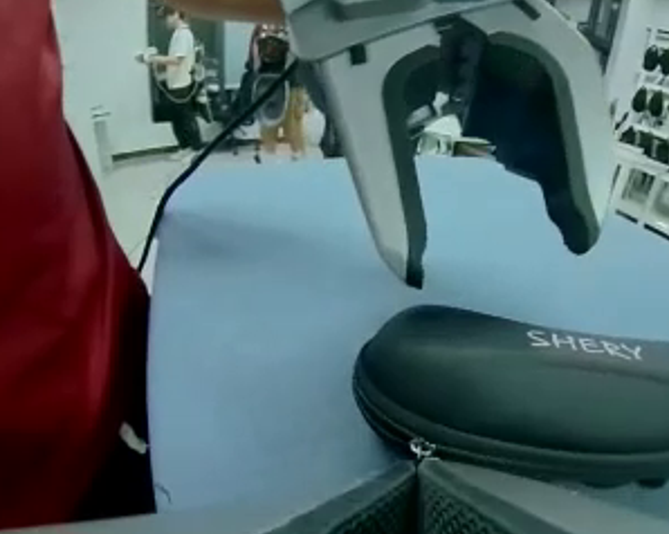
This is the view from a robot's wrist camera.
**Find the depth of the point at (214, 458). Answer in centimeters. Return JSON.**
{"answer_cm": 13.8}

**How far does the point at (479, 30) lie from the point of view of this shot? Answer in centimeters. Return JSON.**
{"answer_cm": 11.5}

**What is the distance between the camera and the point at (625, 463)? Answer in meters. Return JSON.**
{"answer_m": 0.091}

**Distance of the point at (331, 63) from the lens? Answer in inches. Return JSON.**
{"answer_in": 4.9}

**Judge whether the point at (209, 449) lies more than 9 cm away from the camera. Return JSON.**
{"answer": true}

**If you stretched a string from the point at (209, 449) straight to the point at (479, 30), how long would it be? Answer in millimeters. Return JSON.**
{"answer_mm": 213}

